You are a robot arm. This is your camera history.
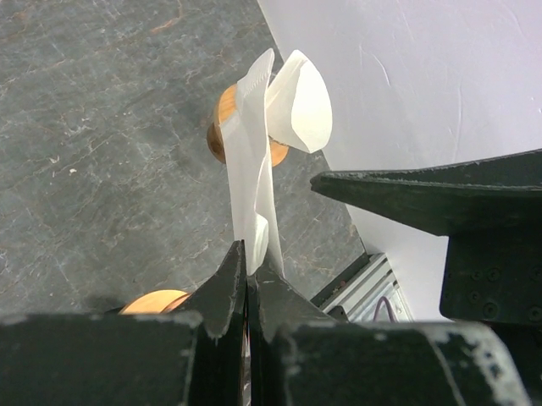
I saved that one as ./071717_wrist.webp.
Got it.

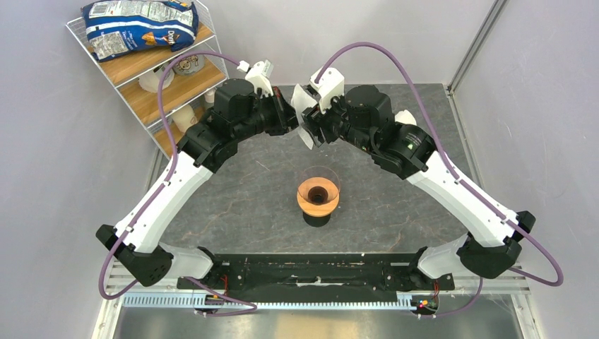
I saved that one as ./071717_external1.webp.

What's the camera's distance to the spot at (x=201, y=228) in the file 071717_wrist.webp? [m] It's roughly 0.57 meters from the lens.
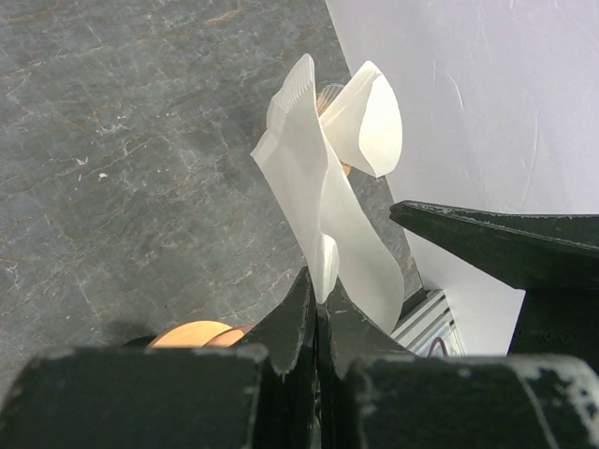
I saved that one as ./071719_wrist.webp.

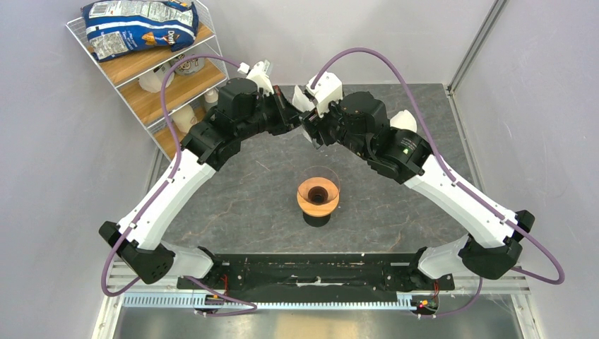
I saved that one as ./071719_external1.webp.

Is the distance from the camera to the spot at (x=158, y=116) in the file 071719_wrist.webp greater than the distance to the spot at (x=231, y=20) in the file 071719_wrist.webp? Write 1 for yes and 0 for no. 0
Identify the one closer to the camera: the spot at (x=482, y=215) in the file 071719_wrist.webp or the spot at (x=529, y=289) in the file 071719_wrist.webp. It's the spot at (x=482, y=215) in the file 071719_wrist.webp.
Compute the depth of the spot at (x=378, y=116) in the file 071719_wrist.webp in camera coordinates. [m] About 0.41 meters from the camera.
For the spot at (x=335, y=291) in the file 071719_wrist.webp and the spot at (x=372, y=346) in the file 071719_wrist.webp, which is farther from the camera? The spot at (x=335, y=291) in the file 071719_wrist.webp is further away.
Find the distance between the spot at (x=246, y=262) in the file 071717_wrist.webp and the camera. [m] 0.12 meters from the camera.
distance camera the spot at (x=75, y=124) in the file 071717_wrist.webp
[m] Depth: 0.48 meters.
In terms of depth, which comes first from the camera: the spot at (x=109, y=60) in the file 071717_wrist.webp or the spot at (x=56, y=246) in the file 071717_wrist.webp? The spot at (x=56, y=246) in the file 071717_wrist.webp is closer.
